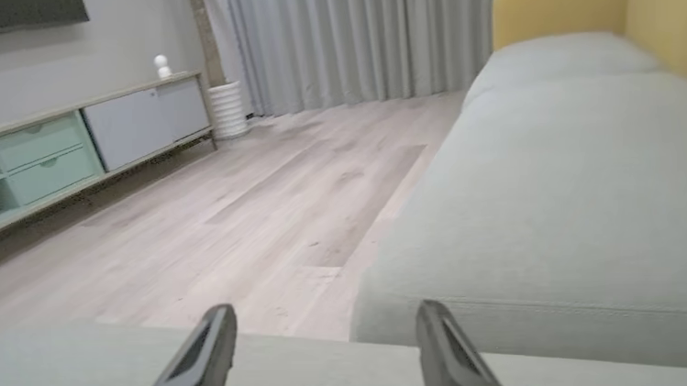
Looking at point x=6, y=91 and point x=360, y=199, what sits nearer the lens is point x=360, y=199.
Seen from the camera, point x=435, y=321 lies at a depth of 0.10 m.
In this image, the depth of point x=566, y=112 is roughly 0.91 m.
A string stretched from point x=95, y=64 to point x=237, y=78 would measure 1.32 m.
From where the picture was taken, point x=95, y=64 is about 2.61 m away.
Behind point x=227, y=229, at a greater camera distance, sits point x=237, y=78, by 2.15 m.
